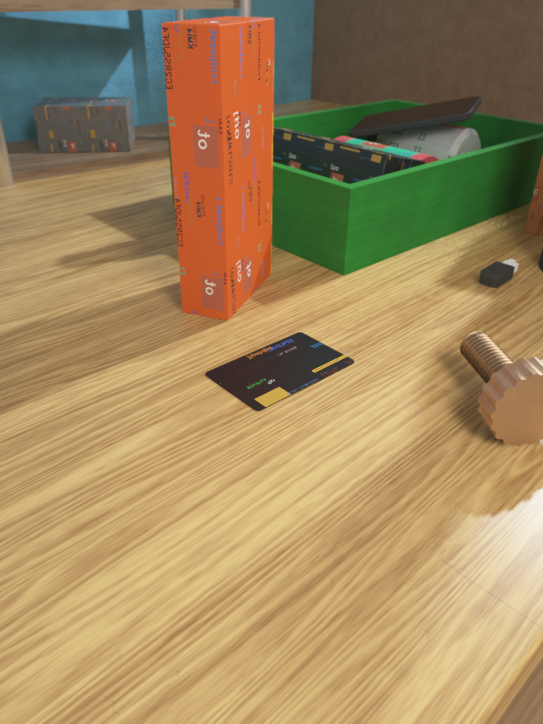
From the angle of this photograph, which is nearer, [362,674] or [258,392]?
[362,674]

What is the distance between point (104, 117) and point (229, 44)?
516 millimetres

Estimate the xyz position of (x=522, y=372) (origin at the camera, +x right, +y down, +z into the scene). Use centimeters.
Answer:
(13.0, 0.5, 31.7)

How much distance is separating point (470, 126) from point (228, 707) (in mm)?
763

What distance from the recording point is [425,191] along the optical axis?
56.1 centimetres

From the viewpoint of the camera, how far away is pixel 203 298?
454mm

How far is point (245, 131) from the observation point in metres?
0.419

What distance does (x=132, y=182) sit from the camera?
2.507 feet

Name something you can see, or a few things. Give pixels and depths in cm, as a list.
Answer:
- card (278,370): 39.8 cm
- box (84,124): 83.0 cm

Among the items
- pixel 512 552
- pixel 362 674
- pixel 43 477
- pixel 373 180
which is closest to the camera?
pixel 362 674

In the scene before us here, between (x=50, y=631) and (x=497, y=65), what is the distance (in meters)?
1.084

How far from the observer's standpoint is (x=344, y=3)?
1178 millimetres

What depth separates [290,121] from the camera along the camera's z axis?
74.7 centimetres

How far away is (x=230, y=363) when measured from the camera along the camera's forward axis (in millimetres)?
404

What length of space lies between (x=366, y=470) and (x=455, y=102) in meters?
0.572

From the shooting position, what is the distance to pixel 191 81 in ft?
1.235

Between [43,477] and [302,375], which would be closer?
[43,477]

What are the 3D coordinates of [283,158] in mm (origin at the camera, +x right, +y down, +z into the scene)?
(13, -210, 633)
